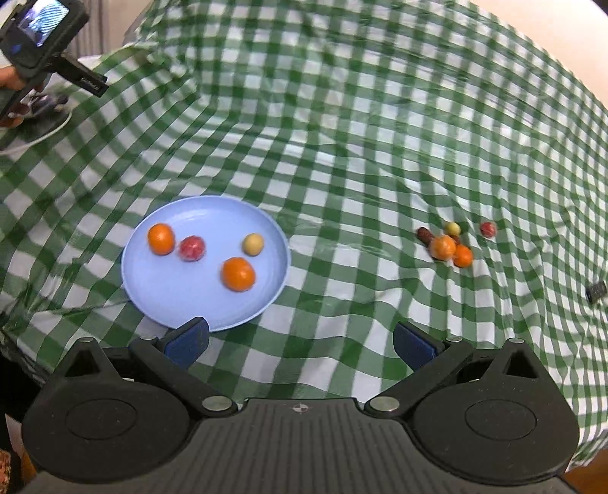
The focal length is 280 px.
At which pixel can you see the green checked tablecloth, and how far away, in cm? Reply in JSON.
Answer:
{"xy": [342, 152], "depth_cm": 53.2}

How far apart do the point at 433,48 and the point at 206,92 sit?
53.2 centimetres

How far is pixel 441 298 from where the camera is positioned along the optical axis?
364 mm

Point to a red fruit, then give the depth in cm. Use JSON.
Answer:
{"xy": [487, 229], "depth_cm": 46.4}

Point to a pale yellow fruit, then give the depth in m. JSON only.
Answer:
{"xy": [253, 243], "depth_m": 0.343}

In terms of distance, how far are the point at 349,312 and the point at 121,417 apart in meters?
0.279

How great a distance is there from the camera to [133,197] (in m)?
0.376

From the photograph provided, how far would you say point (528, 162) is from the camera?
1.669ft

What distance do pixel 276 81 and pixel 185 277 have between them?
0.468 meters

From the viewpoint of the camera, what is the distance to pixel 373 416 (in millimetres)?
54

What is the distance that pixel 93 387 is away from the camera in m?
0.051

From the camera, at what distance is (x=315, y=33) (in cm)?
47.5

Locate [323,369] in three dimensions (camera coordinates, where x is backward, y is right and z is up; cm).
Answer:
(-25.0, 2.0, -10.8)

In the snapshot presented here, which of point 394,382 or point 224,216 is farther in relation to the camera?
point 224,216

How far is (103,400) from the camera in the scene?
0.048 meters

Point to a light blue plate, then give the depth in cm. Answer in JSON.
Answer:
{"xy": [179, 296], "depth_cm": 29.4}

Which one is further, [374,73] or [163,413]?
[374,73]

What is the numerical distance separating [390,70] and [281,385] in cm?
62.9

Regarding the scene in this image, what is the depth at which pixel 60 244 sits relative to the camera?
0.282 metres

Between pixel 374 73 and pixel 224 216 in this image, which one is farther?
pixel 374 73

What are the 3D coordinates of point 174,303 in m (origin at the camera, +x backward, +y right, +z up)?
(-0.288, -0.140, -0.053)
